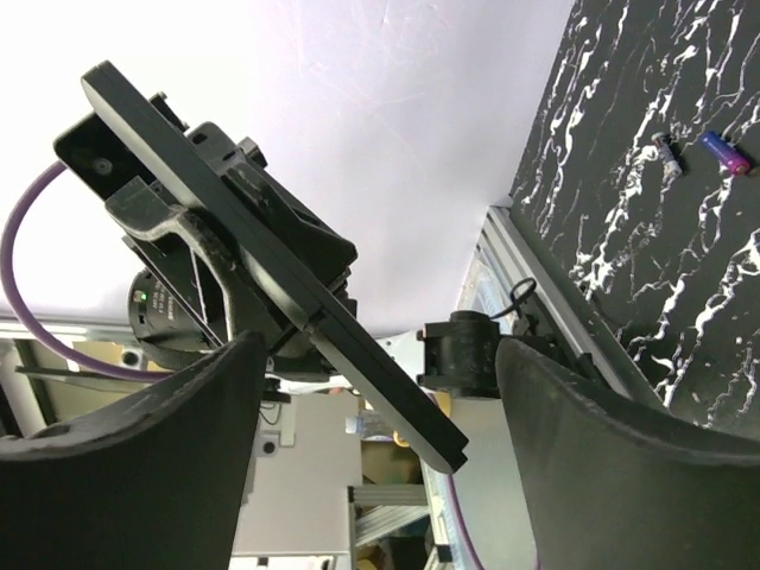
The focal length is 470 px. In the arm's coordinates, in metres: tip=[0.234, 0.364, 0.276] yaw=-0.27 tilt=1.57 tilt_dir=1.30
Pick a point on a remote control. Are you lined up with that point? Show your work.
Remote control: at (273, 267)
Where the gripper would land if lowered straight down: right of the image
Gap right in the image ~ 0.028 m, ignoring height (the point only appears left of the landing spot because of the viewpoint)
Gap up in the image ~ 0.005 m
Image right, in the arm's axes = (cos(yaw), sin(yaw)) = (cos(-0.27), sin(-0.27)) = (0.964, -0.267)
Image up, in the arm's axes = (-sin(yaw), cos(yaw)) = (0.267, 0.964)
Move = gap right * image right + gap up * image up = 0.028 * (0.964, -0.267) + 0.005 * (0.267, 0.964) = (0.028, -0.003) m
New position = tip + move = (0.234, 0.364) + (0.028, -0.003) = (0.262, 0.361) m
Length of the move = sqrt(0.028**2 + (-0.003)**2) = 0.028 m
Lined up (within 0.02 m)? 0.028 >= 0.02, so no
